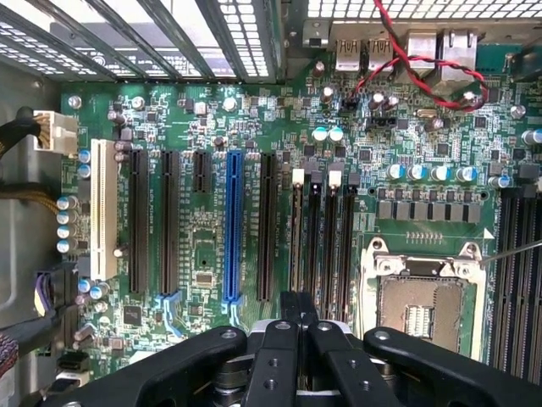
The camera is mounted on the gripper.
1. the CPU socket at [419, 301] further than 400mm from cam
No
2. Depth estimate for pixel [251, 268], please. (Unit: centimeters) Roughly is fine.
21cm
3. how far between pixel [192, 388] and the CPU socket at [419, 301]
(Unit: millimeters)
159mm
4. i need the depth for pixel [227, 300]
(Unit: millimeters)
202mm
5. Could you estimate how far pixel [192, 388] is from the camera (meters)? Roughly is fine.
0.09m
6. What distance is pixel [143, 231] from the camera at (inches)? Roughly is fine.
8in
